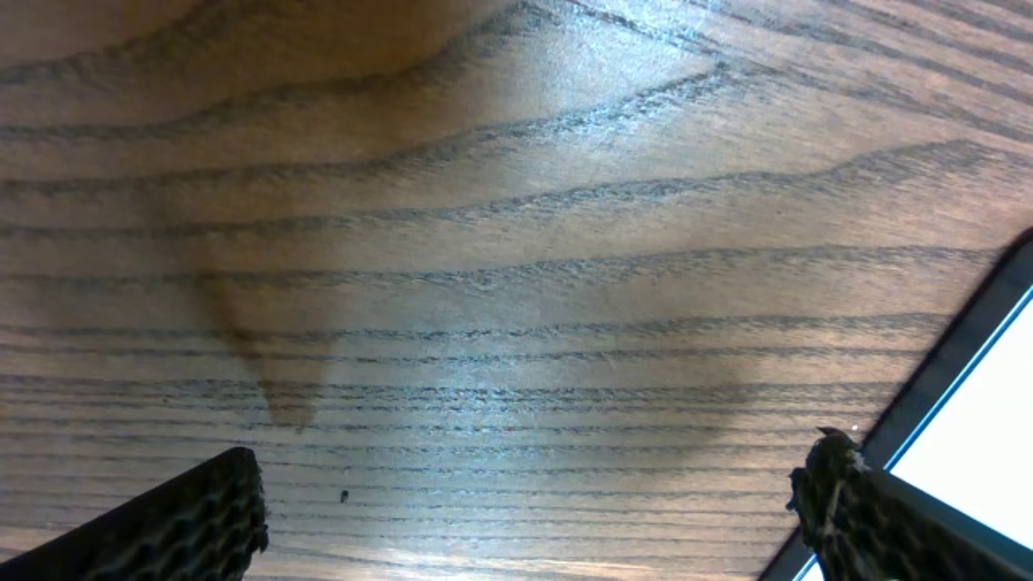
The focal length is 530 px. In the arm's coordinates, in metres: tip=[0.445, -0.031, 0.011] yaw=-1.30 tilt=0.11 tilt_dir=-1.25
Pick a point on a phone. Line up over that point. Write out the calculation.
Phone: pixel (948, 436)
Going straight down, the gripper lands at: (504, 413)
Offset right in the image ≈ 0.106 m
Offset up in the image ≈ -0.012 m
Image right, in the arm's axes = (cos(yaw), sin(yaw)) = (cos(-1.30), sin(-1.30)) = (0.267, -0.964)
Image up, in the arm's axes = (-sin(yaw), cos(yaw)) = (0.964, 0.267)
Move = offset right × image right + offset up × image up = 0.106 × (0.267, -0.964) + (-0.012) × (0.964, 0.267) = (0.017, -0.105) m
Goal = tip + move = (0.445, -0.031) + (0.017, -0.105) = (0.462, -0.136) m
Distance to move = √(0.017² + (-0.105)²) = 0.106 m
Already lined up (within 0.02 m)? 0.106 ≥ 0.02, so no
